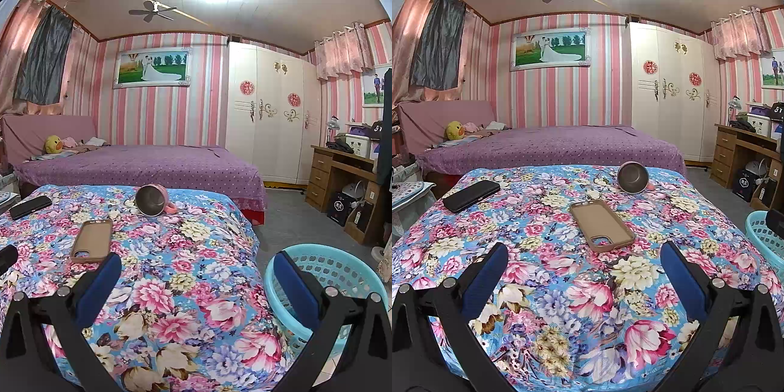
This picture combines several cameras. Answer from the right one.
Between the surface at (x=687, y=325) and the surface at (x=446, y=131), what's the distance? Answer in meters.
roughly 2.27 m

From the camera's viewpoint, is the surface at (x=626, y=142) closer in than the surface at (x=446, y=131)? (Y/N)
Y

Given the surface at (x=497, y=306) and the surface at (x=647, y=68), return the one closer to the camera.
I'd say the surface at (x=497, y=306).

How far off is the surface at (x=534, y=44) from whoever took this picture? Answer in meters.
Its depth is about 2.24 m.

